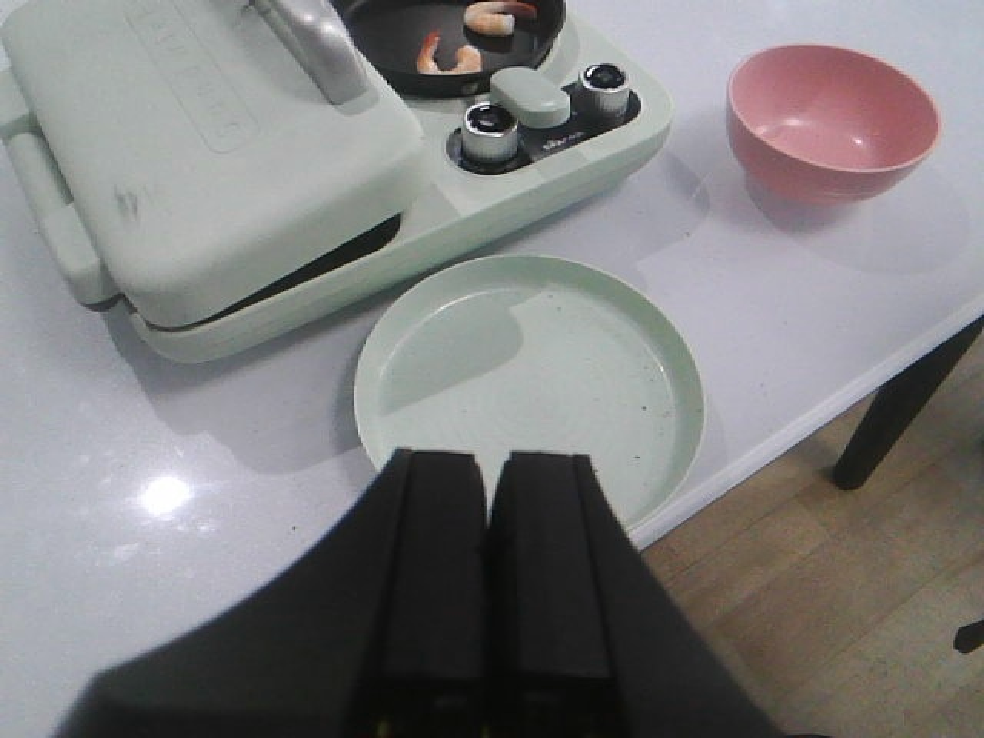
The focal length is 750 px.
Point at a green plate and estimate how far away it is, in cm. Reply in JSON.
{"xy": [508, 354], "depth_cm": 43.2}
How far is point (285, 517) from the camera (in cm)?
37.5
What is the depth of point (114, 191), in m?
0.37
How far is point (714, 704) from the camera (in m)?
0.07
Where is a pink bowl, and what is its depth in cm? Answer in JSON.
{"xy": [827, 123], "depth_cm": 55.2}
